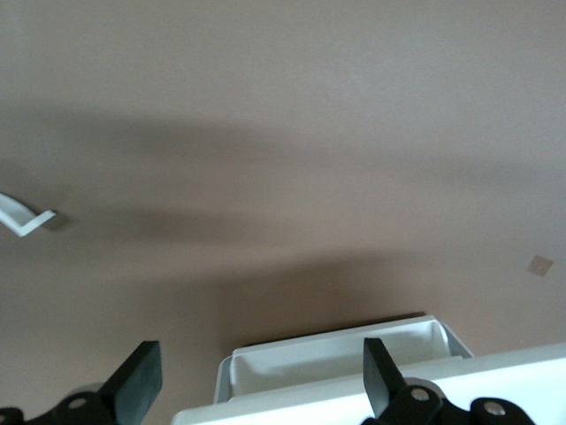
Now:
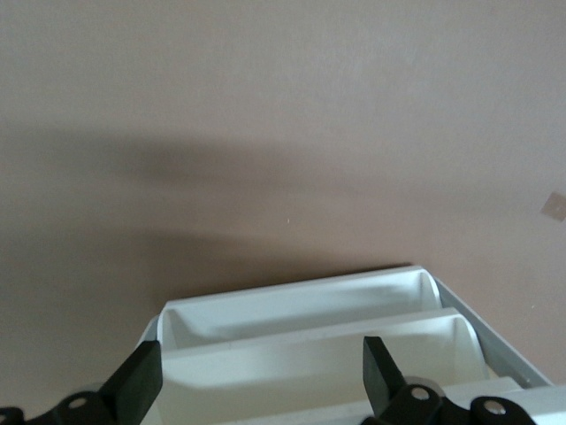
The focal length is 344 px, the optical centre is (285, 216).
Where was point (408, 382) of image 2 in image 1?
on the gripper
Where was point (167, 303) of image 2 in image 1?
[235, 350]
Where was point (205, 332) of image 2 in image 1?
[264, 371]
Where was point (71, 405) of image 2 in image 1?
on the gripper
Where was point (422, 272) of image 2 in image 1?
[433, 321]
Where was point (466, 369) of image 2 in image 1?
hidden
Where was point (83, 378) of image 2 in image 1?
[162, 407]
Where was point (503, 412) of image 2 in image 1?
on the gripper
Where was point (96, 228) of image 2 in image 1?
[180, 295]
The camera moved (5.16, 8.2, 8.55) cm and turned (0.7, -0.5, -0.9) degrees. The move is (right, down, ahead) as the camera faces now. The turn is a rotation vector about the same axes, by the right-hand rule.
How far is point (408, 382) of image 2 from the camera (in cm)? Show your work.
Same point in image 1: it moves with the camera, so can't triangulate
Depth ≈ 11.7 cm
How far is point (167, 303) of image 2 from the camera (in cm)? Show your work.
Same point in image 1: (235, 350)
Lens distortion: small
With the camera's turn undone = (235, 350) rotated by (-0.7, 0.5, 0.9) degrees = (236, 354)
Disparity in x = 236 − 167 = 69 px
Pixels from centre = 236 − 285 = -49 px
Depth = (focal length × move right − pixels from centre × move ahead) ÷ disparity = (344 × 5.16 − (-49) × 8.55) ÷ 69 = (1775.04 − (-418.95)) ÷ 69 = 2193.99 ÷ 69 = 31.8 cm
